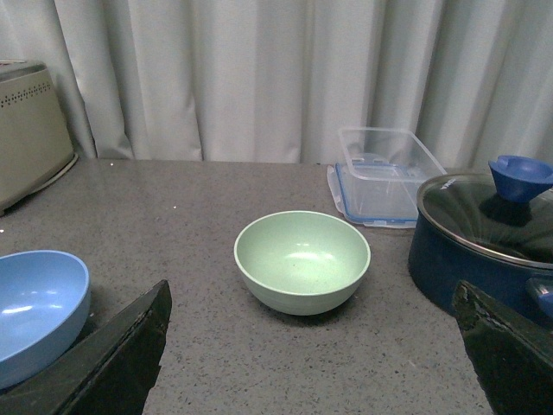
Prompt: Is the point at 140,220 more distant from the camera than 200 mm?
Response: yep

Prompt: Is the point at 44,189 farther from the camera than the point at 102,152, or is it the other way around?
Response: the point at 102,152

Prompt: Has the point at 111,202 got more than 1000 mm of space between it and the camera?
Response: nope

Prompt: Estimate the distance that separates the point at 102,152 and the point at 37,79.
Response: 170 mm

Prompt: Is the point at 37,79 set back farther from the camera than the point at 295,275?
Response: yep

